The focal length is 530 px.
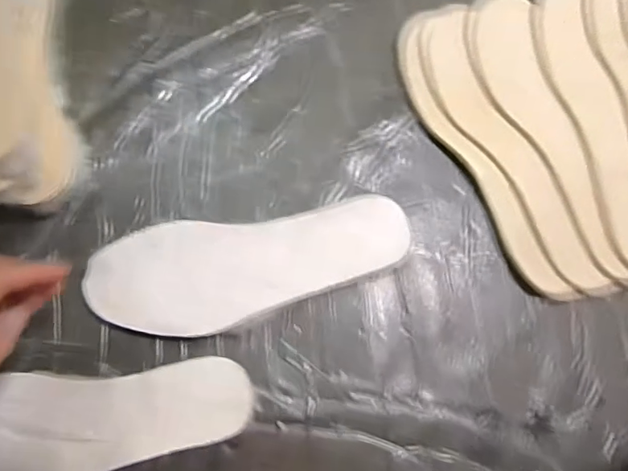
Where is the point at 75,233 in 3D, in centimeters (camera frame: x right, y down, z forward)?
(-19.9, -0.2, 42.3)

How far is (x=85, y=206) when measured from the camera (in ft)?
1.406

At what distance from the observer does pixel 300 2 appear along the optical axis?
0.484m

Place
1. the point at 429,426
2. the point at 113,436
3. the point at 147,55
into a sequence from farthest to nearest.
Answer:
the point at 147,55 > the point at 429,426 > the point at 113,436

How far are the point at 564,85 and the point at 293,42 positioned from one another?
8.82 inches

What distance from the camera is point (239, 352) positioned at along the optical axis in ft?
1.368

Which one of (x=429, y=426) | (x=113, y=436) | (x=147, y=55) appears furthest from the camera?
(x=147, y=55)

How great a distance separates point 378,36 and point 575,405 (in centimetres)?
33.8

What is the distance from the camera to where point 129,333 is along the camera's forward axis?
1.354 feet

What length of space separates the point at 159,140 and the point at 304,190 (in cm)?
13.0

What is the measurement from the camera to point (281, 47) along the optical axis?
1.555ft

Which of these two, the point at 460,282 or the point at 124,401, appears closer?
the point at 124,401

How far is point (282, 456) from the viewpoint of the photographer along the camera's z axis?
0.403 metres

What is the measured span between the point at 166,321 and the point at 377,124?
0.239 meters

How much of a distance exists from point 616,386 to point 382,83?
0.303m

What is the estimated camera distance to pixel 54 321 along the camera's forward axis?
40.6 centimetres

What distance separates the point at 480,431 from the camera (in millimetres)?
421

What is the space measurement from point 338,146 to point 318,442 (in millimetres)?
240

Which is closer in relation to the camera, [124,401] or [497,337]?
[124,401]

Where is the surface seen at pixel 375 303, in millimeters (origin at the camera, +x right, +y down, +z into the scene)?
(47, 55, 437)

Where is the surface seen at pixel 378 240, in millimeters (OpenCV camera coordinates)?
(48, 5, 430)

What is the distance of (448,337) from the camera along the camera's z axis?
17.16 inches
